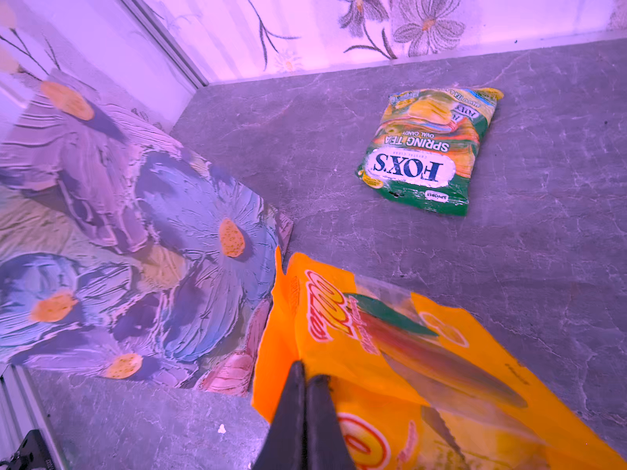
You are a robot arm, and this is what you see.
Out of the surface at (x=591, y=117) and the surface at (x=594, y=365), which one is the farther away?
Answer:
surface at (x=591, y=117)
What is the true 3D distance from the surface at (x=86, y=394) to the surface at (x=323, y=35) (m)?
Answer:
0.697
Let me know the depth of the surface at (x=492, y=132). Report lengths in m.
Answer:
0.313
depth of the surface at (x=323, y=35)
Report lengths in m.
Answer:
0.478
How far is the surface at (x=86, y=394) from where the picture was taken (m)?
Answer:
0.419
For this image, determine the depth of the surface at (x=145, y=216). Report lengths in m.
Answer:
0.178
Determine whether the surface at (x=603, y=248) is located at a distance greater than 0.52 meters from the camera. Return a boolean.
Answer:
false
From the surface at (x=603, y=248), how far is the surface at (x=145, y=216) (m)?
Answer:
0.363
